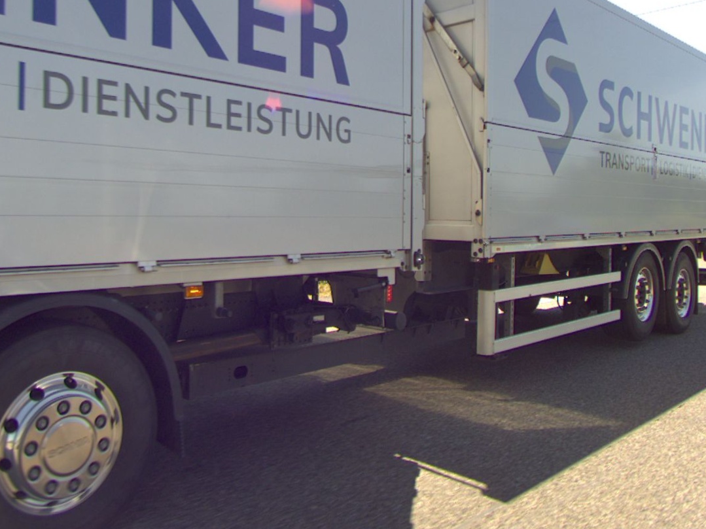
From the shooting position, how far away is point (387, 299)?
6.66m

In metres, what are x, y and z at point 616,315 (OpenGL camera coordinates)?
(2.65, -0.48, -7.19)

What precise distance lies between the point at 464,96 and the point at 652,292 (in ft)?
13.1

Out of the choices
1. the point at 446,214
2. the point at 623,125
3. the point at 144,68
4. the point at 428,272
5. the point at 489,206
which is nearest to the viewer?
the point at 144,68

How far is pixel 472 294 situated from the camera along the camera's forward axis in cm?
659

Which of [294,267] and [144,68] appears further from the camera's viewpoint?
[294,267]

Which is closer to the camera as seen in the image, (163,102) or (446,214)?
(163,102)

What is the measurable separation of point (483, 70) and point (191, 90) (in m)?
3.21

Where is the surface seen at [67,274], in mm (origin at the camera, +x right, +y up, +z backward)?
(-1184, -46, -2575)

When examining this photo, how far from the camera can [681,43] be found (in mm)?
8249

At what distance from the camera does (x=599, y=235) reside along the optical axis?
22.2 ft

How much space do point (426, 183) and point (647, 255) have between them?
3.12 metres

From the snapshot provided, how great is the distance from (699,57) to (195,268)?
26.4 ft

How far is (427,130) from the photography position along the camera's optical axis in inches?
235

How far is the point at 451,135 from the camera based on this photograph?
4664 millimetres

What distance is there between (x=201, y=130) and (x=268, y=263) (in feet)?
2.43

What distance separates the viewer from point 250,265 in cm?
325

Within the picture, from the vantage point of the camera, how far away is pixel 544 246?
232 inches

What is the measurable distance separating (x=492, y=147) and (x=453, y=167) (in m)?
0.40

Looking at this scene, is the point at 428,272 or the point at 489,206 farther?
the point at 428,272

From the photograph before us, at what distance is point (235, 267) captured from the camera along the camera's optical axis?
3.18m

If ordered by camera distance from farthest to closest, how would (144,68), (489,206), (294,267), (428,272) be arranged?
(428,272), (489,206), (294,267), (144,68)

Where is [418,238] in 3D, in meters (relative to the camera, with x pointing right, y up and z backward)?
(0.59, 0.23, -6.27)
